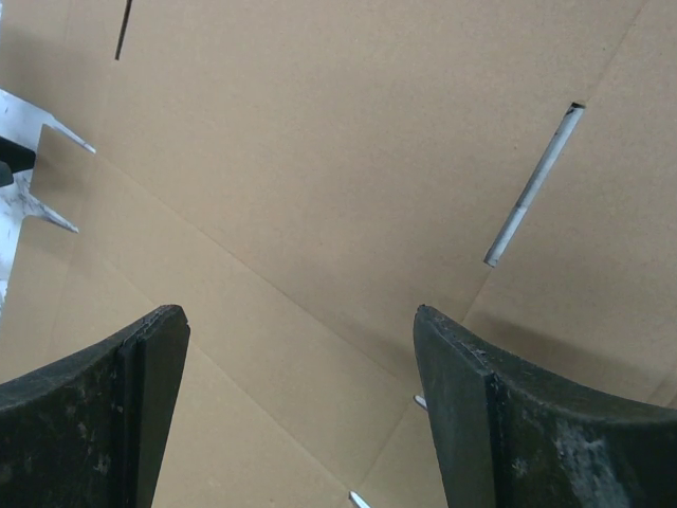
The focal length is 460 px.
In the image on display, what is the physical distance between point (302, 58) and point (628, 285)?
0.159 metres

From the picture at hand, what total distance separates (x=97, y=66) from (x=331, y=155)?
19.8 centimetres

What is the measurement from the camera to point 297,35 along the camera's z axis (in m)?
0.210

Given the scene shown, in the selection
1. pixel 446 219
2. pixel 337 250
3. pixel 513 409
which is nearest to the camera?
pixel 513 409

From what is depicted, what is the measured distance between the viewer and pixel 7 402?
6.9 centimetres

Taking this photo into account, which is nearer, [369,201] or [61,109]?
[369,201]

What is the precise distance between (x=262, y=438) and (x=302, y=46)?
19.1cm

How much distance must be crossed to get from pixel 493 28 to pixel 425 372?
0.124m

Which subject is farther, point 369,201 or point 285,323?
point 285,323

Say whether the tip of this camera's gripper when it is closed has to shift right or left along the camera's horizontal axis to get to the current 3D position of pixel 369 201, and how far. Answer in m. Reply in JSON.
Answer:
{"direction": "right", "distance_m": 0.026}

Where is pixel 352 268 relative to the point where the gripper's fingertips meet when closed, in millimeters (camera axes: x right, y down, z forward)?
(19, -14, 51)

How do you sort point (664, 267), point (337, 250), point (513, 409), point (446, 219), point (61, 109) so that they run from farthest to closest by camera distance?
point (61, 109) > point (337, 250) > point (446, 219) > point (664, 267) > point (513, 409)

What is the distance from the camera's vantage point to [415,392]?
187 mm

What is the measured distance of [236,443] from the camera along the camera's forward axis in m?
0.240

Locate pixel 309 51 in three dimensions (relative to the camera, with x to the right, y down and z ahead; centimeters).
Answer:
(-1.3, -9.2, 20.7)

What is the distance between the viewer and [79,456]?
0.080 m

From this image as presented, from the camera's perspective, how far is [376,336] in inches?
7.69

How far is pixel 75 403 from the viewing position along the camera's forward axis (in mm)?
78

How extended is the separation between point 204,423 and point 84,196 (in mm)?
177

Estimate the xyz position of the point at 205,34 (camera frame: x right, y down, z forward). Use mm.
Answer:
(-71, -117, 241)

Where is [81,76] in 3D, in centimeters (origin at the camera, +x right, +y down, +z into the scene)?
(-17.6, -12.2, 30.4)

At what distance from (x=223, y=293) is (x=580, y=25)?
19.0 cm

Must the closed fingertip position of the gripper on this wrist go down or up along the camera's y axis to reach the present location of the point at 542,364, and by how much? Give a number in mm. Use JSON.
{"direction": "down", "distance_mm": 19}

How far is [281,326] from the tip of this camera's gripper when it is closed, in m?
0.076

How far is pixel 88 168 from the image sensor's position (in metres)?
0.303

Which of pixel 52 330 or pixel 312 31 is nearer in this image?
pixel 312 31

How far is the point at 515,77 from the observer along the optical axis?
0.164 m
